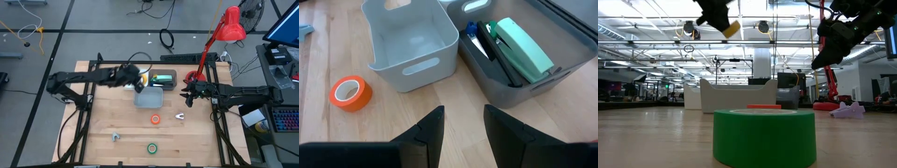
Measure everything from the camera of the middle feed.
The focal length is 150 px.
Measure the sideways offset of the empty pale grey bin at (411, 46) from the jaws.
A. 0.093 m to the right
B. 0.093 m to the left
B. 0.093 m to the left
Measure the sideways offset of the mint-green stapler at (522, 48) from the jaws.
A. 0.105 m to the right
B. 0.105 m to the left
A. 0.105 m to the right
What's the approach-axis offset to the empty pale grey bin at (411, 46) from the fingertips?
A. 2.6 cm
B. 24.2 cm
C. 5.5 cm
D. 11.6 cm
B. 24.2 cm
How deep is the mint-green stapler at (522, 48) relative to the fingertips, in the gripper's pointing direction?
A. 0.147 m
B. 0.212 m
A. 0.147 m
